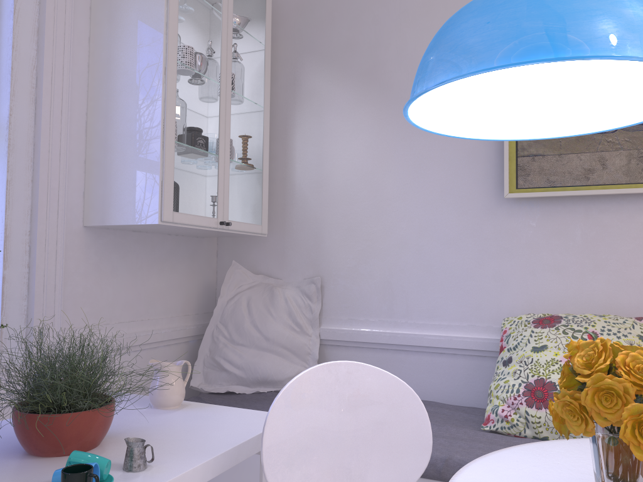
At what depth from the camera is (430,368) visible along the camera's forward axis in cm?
260

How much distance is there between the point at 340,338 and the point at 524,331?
908 mm

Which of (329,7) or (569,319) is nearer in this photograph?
(569,319)

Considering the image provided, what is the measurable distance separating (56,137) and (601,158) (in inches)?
85.6

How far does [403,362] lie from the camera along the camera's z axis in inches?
104

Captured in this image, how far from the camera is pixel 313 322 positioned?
9.24 feet

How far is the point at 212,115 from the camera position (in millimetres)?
2407

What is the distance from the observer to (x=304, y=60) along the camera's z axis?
2.95 metres

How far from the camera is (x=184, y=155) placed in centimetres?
223

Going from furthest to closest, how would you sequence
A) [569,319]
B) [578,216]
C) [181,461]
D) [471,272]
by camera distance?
[471,272] → [578,216] → [569,319] → [181,461]

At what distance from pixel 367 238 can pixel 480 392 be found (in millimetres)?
885

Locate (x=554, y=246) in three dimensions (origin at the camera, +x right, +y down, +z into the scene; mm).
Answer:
(1008, 23, 2406)

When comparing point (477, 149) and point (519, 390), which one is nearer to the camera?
point (519, 390)

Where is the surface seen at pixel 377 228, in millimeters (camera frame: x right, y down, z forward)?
(276, -60, 2737)

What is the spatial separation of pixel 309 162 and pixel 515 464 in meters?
1.94

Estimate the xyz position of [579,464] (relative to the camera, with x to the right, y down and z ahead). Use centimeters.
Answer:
(60, 52, 129)

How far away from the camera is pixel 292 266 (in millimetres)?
2915

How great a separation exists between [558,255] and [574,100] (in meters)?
1.19

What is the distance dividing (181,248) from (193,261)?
0.39 ft

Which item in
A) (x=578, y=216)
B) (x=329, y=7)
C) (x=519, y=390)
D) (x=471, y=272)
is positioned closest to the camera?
(x=519, y=390)

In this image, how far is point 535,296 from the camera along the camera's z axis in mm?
2426

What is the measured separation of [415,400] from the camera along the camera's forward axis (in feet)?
4.61

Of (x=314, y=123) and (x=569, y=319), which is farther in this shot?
(x=314, y=123)
